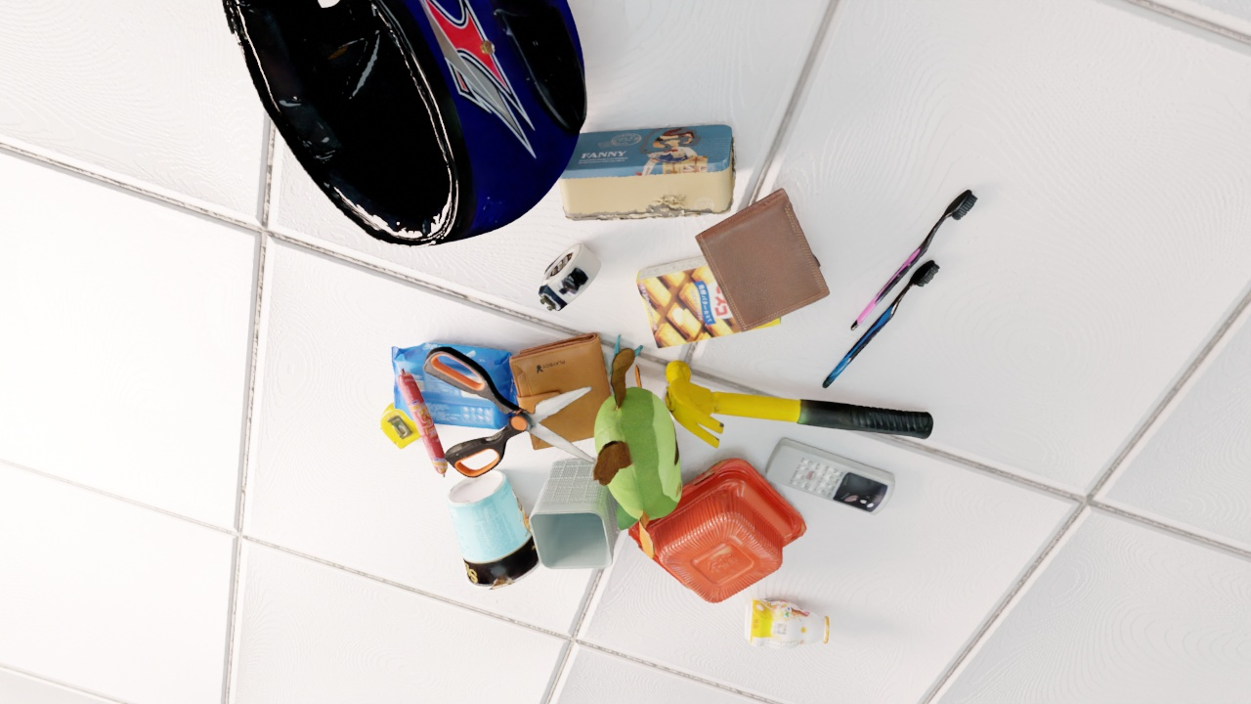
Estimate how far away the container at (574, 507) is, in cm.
109.3
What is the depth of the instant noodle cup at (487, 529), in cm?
113.8
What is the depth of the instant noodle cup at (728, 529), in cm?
110.2
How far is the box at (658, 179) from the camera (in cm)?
86.9
